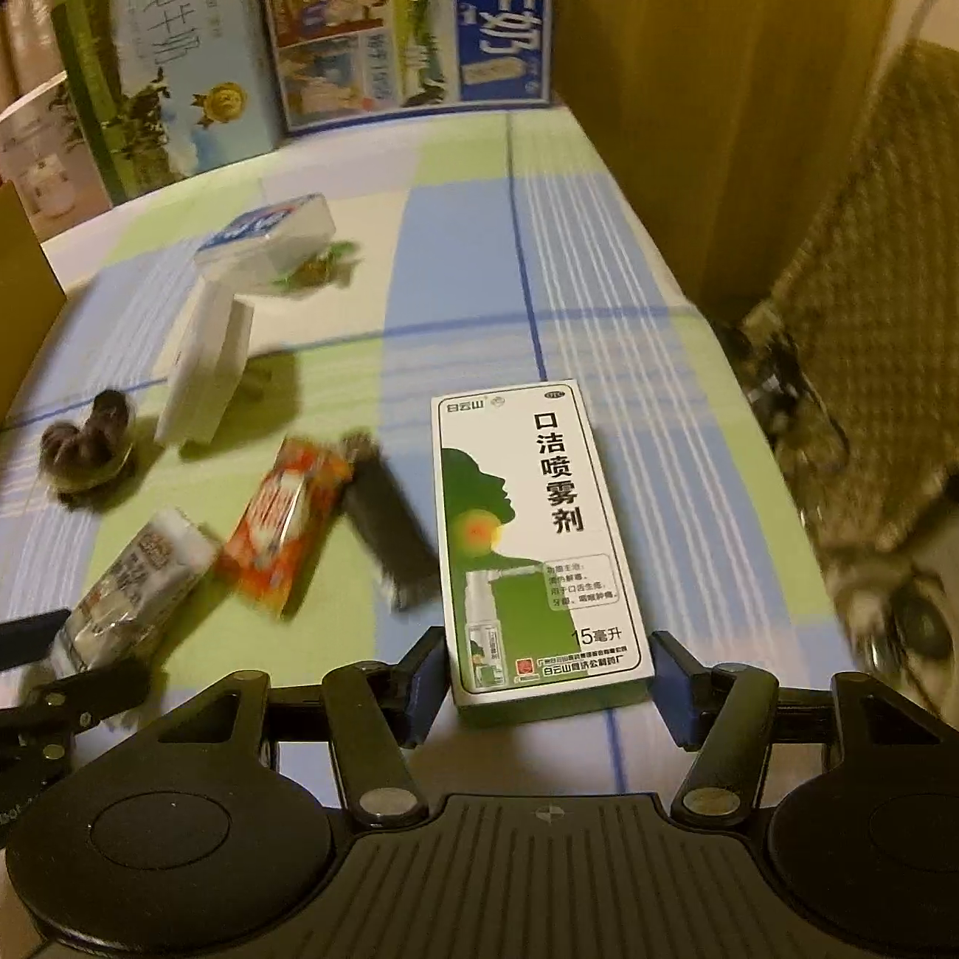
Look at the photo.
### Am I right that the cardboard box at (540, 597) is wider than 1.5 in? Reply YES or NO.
YES.

